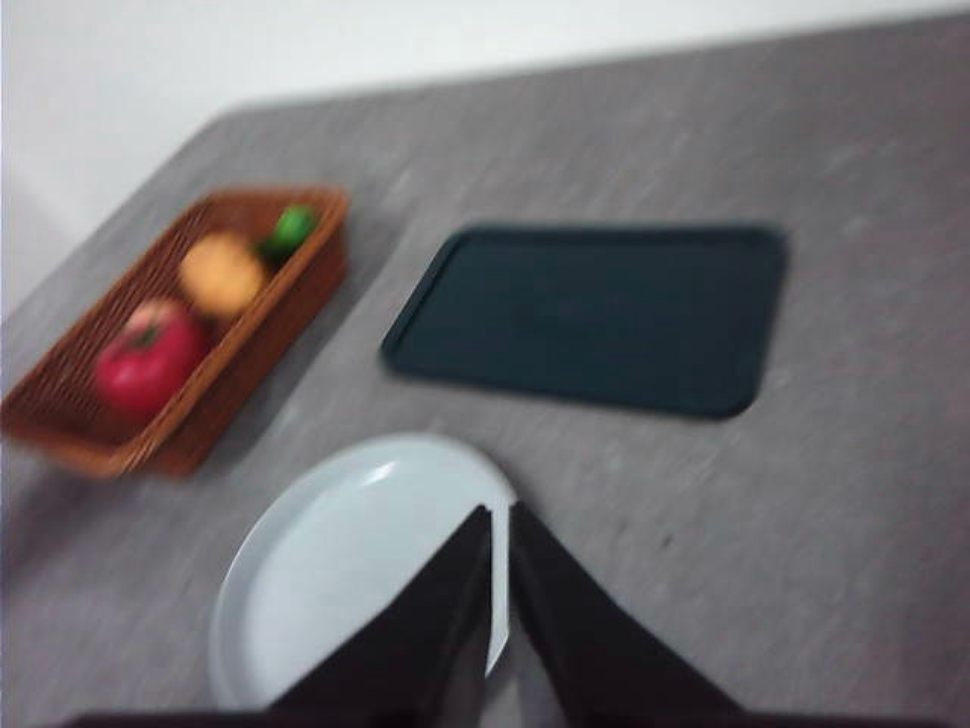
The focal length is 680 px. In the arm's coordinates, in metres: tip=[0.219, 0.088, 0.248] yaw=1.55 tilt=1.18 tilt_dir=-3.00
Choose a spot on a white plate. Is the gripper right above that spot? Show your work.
White plate: pixel (341, 561)
Going straight down, the gripper lands: below the image
Error right in the image ≈ -0.179 m
Error up in the image ≈ 0.133 m
Image right, in the arm's axes = (cos(yaw), sin(yaw)) = (cos(1.55), sin(1.55)) = (0.021, 1.000)
Image up, in the arm's axes = (-sin(yaw), cos(yaw)) = (-1.000, 0.021)
Move = error right × image right + error up × image up = -0.179 × (0.021, 1.000) + 0.133 × (-1.000, 0.021) = (-0.137, -0.176) m
Target = tip + move = (0.219, 0.088) + (-0.137, -0.176) = (0.082, -0.088) m
Length of the move = √((-0.137)² + (-0.176)²) = 0.223 m
Lined up (within 0.02 m)? 0.223 ≥ 0.02, so no
